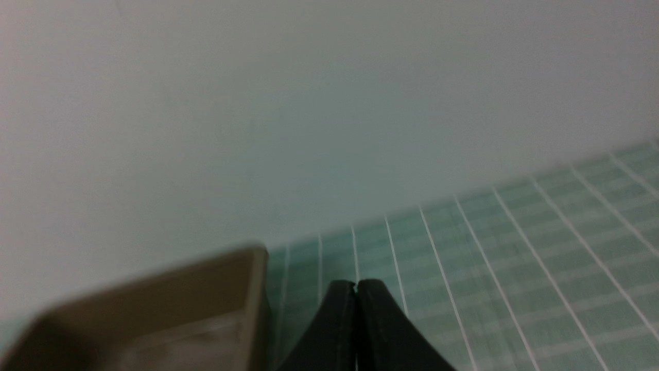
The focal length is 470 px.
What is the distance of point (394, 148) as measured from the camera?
58.2 cm

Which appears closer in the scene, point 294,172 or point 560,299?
point 560,299

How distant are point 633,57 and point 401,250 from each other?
0.334 meters

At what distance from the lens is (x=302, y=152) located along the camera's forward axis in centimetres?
58.1

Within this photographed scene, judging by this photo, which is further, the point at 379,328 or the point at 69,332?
the point at 69,332

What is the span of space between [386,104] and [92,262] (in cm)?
48.8

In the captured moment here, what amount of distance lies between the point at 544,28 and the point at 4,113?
60.8 centimetres

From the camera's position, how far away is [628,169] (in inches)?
20.62

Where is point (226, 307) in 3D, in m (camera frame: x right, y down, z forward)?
(-0.138, 0.139, 0.572)

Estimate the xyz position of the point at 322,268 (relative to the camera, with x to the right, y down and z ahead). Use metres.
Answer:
(-0.021, 0.091, 0.570)

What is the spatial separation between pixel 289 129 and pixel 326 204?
124 millimetres

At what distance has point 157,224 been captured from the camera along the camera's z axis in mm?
648

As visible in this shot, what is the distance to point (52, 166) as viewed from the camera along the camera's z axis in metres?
0.585

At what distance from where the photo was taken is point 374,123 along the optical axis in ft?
1.831

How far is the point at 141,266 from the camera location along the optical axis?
0.696 metres

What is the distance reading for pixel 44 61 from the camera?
499mm

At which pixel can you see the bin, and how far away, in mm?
(155, 308), 579 mm
